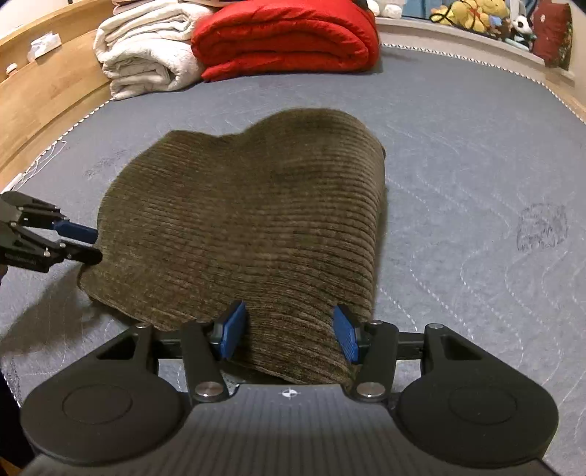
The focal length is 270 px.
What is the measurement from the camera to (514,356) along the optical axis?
0.171 metres

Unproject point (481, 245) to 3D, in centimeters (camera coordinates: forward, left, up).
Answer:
(25.1, -20.9, 0.1)

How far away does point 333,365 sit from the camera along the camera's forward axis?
0.139m

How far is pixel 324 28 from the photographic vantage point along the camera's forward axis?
1.763ft

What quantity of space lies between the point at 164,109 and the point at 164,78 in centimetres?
23.7

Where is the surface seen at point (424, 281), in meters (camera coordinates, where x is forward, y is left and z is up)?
(0.237, -0.125, -0.033)

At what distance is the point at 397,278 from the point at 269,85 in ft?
2.084

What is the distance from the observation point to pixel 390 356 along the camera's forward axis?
0.074 m

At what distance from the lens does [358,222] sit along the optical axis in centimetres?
20.6

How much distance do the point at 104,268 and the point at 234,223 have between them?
148 mm

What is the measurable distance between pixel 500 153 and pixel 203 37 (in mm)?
844

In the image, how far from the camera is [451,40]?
77.2cm

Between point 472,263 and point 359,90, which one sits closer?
point 472,263

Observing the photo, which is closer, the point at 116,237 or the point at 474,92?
the point at 116,237

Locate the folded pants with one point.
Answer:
(249, 223)

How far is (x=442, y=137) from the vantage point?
39.3cm

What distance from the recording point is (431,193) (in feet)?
1.020

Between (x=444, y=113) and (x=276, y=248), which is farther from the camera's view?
(x=444, y=113)
